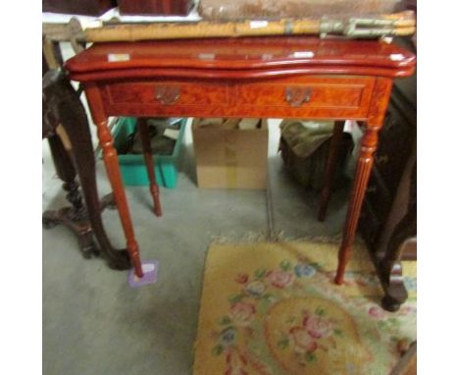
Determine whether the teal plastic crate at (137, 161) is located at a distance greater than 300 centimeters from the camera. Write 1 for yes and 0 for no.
0
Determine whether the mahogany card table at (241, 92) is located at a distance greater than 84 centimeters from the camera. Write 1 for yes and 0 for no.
1
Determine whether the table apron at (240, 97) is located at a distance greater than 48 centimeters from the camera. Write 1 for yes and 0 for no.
1
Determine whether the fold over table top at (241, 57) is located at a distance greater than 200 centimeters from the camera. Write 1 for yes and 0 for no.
0
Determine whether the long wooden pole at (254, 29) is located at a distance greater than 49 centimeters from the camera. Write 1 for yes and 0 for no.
1
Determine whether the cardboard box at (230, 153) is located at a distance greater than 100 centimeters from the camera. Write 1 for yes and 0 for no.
1
